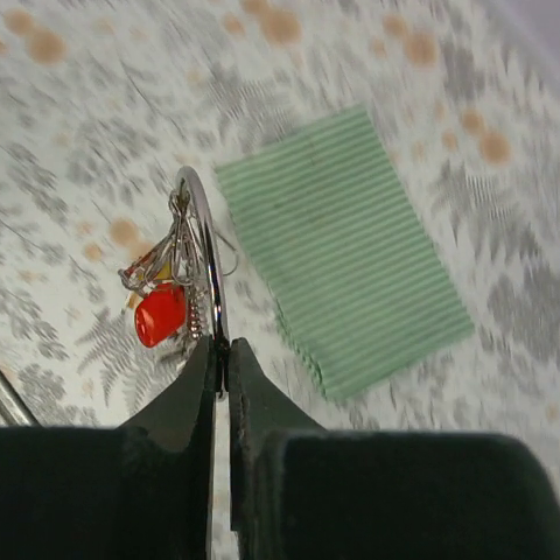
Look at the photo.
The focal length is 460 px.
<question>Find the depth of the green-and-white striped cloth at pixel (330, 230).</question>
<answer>It's about 49.2 centimeters away.</answer>
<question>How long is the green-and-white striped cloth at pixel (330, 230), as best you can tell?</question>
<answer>About 26.4 centimeters.</answer>
